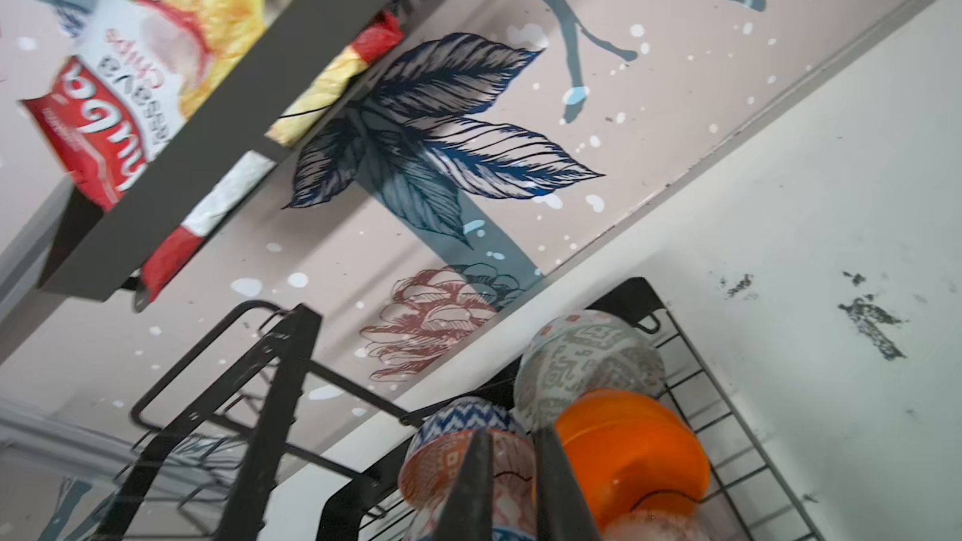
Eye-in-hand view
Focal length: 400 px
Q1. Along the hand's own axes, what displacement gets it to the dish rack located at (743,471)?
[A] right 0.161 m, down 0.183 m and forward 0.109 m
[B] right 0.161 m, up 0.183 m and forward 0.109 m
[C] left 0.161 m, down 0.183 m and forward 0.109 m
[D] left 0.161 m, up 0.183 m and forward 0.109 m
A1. A

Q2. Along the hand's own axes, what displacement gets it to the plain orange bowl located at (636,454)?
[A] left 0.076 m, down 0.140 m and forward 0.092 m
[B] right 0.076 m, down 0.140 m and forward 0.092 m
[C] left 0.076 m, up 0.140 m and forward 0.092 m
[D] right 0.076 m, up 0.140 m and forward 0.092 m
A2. B

